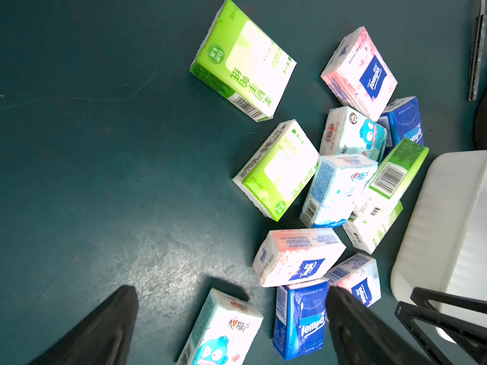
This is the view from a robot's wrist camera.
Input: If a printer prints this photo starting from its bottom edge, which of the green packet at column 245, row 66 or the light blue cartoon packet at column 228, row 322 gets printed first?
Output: the light blue cartoon packet
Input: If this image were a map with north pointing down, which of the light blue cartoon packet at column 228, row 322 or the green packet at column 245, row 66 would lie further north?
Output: the light blue cartoon packet
